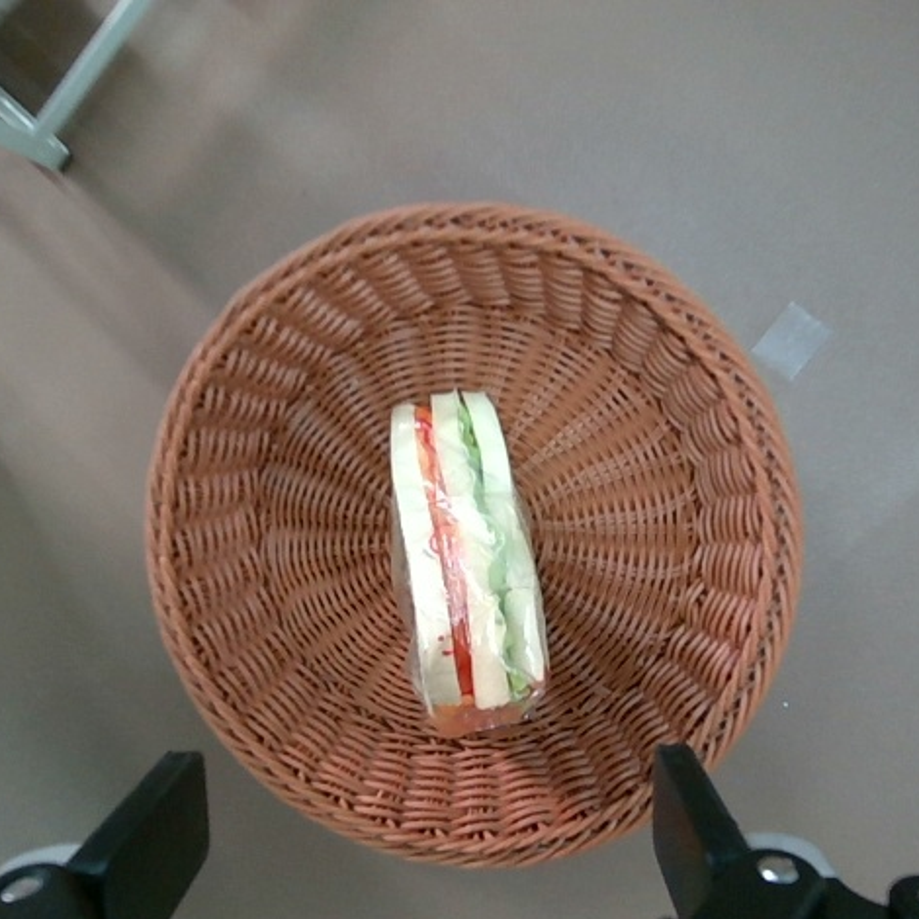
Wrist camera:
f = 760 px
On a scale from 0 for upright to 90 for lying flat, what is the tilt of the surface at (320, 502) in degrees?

About 84 deg.

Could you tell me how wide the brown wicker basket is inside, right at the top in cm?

About 27.3cm.

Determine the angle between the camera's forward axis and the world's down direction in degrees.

About 10 deg.

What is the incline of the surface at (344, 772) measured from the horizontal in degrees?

About 62 deg.

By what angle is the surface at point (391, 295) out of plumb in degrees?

About 29 deg.

